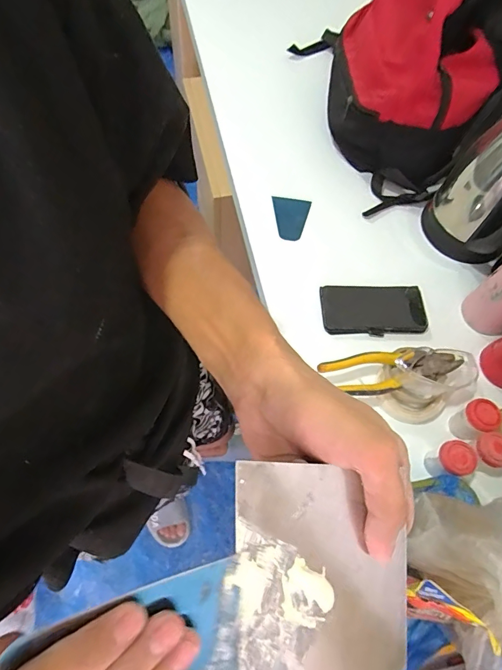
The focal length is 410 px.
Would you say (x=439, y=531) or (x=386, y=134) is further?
(x=386, y=134)

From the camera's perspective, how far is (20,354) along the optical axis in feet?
0.781

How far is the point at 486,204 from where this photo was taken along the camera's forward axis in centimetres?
75.4

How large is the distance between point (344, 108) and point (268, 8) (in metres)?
0.599

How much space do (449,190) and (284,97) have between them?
52.4 cm

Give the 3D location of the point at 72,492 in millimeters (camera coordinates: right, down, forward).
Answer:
(-132, 115, 301)

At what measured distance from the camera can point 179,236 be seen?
1.019ft

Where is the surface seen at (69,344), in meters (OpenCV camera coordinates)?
(-0.119, 0.006, 0.264)

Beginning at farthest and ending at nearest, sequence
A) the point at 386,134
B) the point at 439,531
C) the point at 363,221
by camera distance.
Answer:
1. the point at 363,221
2. the point at 386,134
3. the point at 439,531

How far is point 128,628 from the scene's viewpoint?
0.165m

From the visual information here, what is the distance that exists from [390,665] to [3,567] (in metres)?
0.244

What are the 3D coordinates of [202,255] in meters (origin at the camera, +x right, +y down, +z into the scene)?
(-0.036, -0.059, 0.298)

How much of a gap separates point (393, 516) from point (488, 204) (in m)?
0.734

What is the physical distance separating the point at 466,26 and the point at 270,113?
55.3cm

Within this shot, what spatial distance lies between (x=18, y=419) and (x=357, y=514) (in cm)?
20.9

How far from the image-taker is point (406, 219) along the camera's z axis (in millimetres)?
795

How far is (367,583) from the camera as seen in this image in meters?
0.222

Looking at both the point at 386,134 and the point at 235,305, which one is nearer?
the point at 235,305

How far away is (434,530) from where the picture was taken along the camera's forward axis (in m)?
0.425

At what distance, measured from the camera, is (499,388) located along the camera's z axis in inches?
26.80

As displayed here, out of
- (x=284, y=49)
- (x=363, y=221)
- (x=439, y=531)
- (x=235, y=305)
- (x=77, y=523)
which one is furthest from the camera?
(x=284, y=49)

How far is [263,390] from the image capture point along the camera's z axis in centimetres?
22.7

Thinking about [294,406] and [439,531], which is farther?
[439,531]
